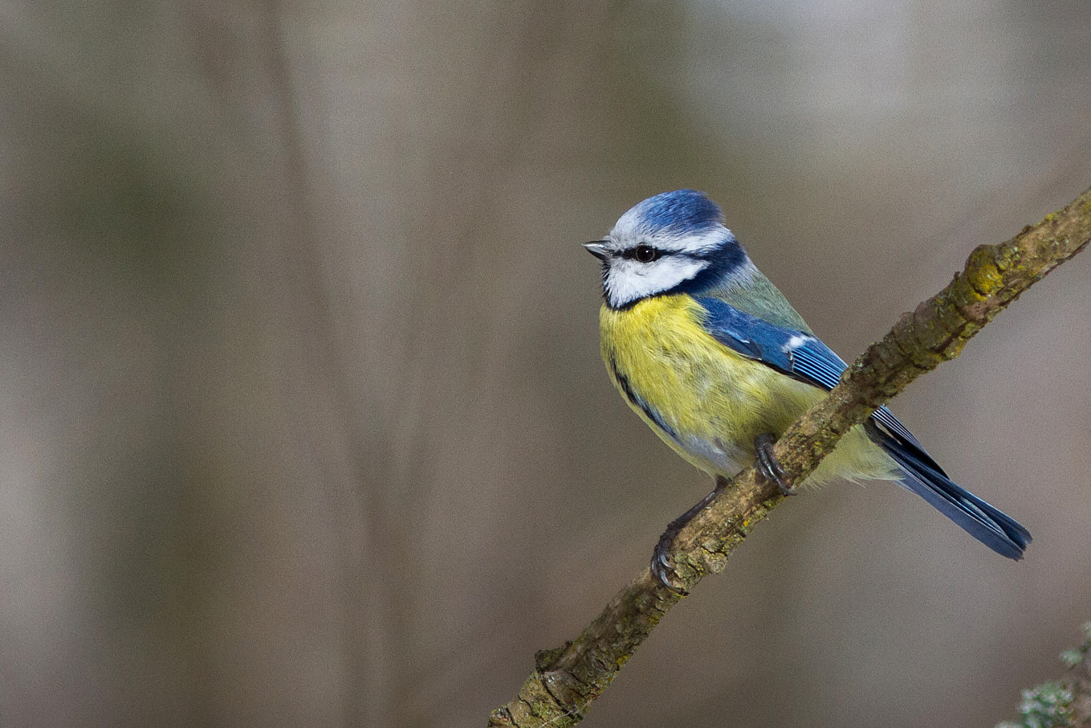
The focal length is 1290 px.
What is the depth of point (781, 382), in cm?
27.1
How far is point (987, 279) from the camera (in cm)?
15.9
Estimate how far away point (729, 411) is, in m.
0.270
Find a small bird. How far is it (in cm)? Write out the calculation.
Location: (741, 367)
Endpoints: (589, 243), (1017, 558)
Apparent size = √((1017 - 589)² + (558 - 243)²) = 531 px
Actual size ≈ 11.3 cm
Depth = focal length · actual size / apparent size = 1290 · 11.3 / 531 = 27.5 cm
